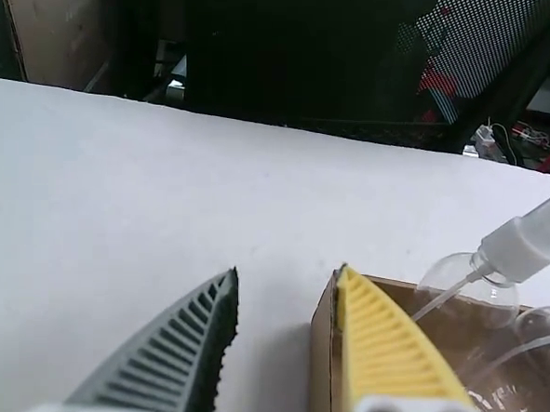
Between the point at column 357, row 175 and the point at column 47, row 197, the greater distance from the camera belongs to the point at column 357, row 175.
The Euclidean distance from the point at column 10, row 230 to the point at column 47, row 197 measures 3 centimeters.
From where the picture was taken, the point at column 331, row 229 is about 28 centimeters away.
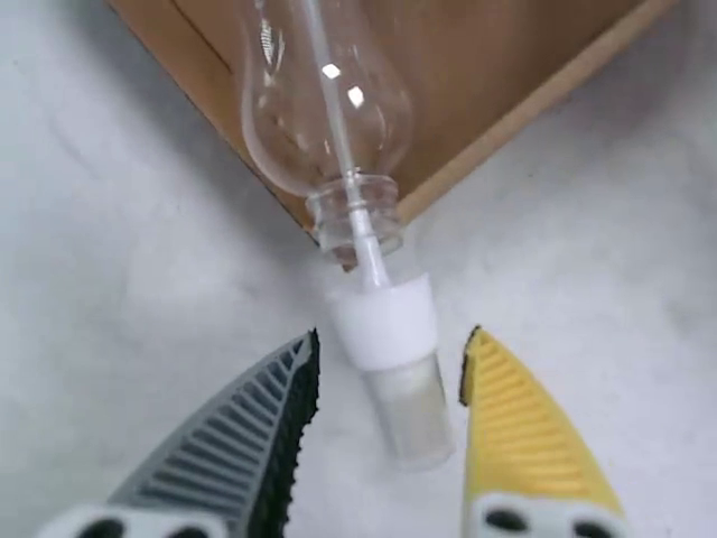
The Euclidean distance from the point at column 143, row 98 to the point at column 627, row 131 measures 15 centimeters.
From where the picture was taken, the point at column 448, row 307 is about 16 centimeters away.
